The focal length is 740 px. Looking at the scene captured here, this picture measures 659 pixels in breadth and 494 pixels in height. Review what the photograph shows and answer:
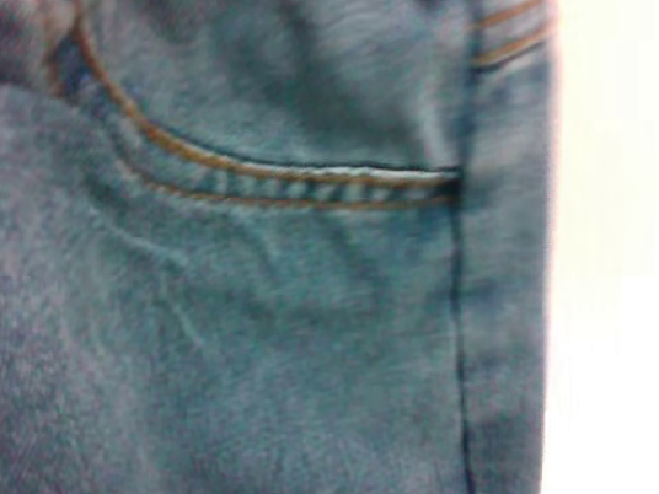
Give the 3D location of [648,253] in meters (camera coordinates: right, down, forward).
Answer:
(0.122, 0.003, 0.291)

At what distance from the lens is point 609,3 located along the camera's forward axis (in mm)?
257

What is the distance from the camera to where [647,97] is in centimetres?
26.5

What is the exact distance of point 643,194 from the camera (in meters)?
0.282

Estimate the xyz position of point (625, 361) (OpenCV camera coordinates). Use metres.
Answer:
(0.123, 0.048, 0.314)

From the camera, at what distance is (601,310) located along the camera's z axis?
0.307 meters

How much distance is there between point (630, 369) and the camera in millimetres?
314

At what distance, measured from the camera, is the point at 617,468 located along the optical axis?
0.318 meters

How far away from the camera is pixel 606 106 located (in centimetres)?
27.2

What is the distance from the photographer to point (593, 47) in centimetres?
26.5

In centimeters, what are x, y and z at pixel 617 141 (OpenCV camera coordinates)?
(10.5, -3.8, 27.6)

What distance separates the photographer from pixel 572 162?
0.285m
